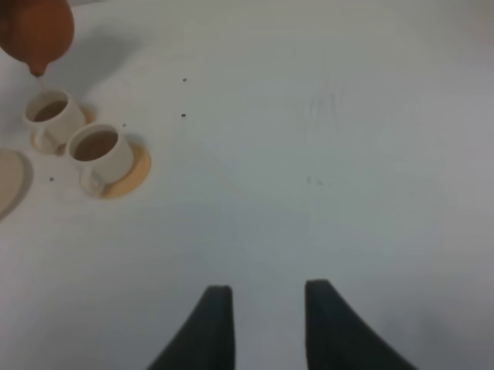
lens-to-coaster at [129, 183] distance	479 mm
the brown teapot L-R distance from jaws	left by 200 mm
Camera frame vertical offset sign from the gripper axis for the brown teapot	up
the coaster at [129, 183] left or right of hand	left
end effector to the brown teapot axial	368 mm
